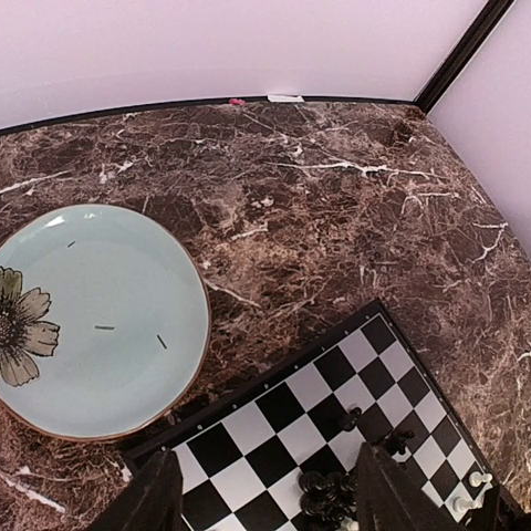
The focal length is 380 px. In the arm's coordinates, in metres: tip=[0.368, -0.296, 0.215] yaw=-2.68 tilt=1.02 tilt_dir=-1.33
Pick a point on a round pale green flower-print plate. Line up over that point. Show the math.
Round pale green flower-print plate: pixel (91, 315)
Spot straight below the gripper: (180, 474)
Error right in the picture ≈ -0.082 m
Error up in the picture ≈ 0.116 m
Picture right, in the arm's axes = (cos(yaw), sin(yaw)) = (cos(-2.68), sin(-2.68)) = (-0.895, -0.445)
Picture up, in the arm's axes = (-sin(yaw), cos(yaw)) = (0.445, -0.895)
Move = error right · picture right + error up · picture up = -0.082 · (-0.895, -0.445) + 0.116 · (0.445, -0.895) = (0.125, -0.067) m
Target = tip + move = (0.368, -0.296) + (0.125, -0.067) = (0.493, -0.363) m
Length of the move = √(0.125² + (-0.067)²) = 0.142 m
Already lined up (within 0.02 m)? 0.142 ≥ 0.02, so no
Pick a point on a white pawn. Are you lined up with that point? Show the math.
White pawn: pixel (477, 478)
Spot straight below the gripper: (180, 474)
Error right in the picture ≈ 0.283 m
Error up in the picture ≈ -0.026 m
Picture right, in the arm's axes = (cos(yaw), sin(yaw)) = (cos(-2.68), sin(-2.68)) = (-0.895, -0.445)
Picture up, in the arm's axes = (-sin(yaw), cos(yaw)) = (0.445, -0.895)
Move = error right · picture right + error up · picture up = 0.283 · (-0.895, -0.445) + (-0.026) · (0.445, -0.895) = (-0.265, -0.103) m
Target = tip + move = (0.368, -0.296) + (-0.265, -0.103) = (0.103, -0.399) m
Length of the move = √((-0.265)² + (-0.103)²) = 0.284 m
Lined up (within 0.02 m)? 0.284 ≥ 0.02, so no
